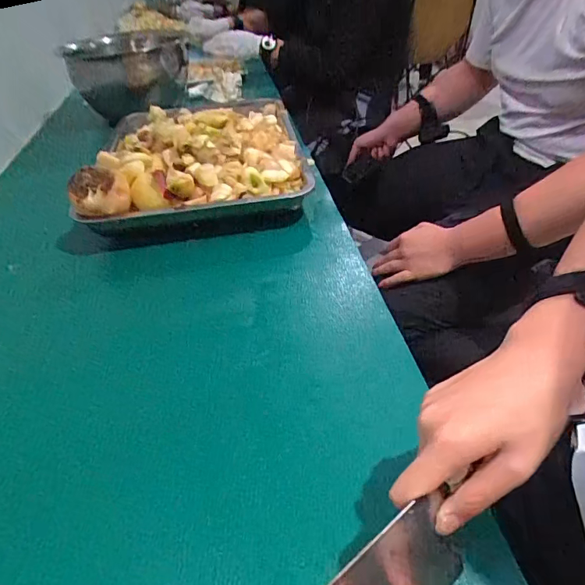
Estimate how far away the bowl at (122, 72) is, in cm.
105.2
